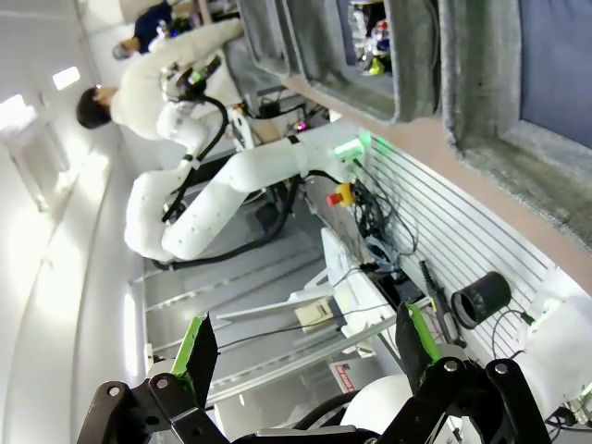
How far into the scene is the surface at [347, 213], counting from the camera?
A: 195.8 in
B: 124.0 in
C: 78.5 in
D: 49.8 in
D: 49.8 in

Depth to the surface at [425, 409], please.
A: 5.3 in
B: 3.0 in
B: 3.0 in

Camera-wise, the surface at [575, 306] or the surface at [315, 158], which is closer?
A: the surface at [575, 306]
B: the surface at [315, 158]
A: the surface at [575, 306]

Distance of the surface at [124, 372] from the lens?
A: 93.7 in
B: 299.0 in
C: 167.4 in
A: 93.7 in

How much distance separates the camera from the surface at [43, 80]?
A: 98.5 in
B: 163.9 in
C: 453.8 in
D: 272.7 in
A: 98.5 in

